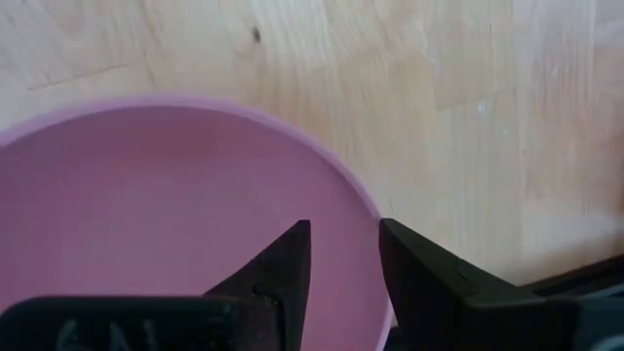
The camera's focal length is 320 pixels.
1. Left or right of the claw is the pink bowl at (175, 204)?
Left.
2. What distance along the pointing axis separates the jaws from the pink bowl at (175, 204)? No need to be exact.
5 centimeters.
